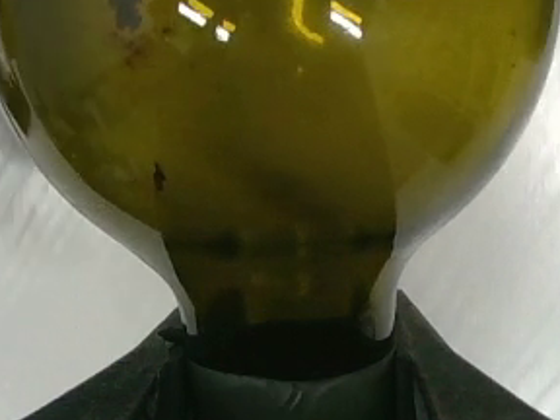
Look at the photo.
From where this photo was taken, how far away is the spot at (x=185, y=197), in meters? Reply in plain English.
Its depth is about 0.090 metres.
Checking: how far is the spot at (x=302, y=51) from my camera right now, in meters? Reply in plain English.
About 0.081 metres.
Estimate the camera's range to the spot at (x=343, y=384). I need it in meters. Reply in plain English.
I'd estimate 0.100 metres.
From the viewpoint of this shot, is the spot at (x=341, y=339) under 0.2 metres away? True or false?
true
